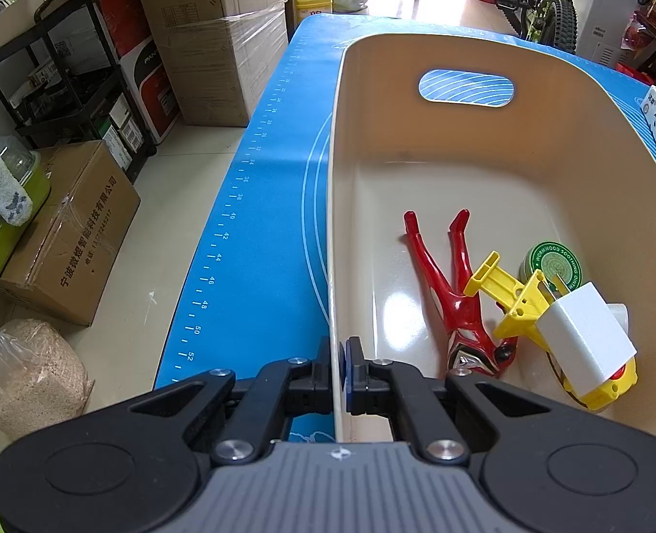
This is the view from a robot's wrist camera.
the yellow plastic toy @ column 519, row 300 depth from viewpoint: 0.166 m
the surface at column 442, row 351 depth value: 0.221 m
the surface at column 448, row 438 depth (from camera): 0.060 m
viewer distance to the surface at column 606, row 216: 0.203 m
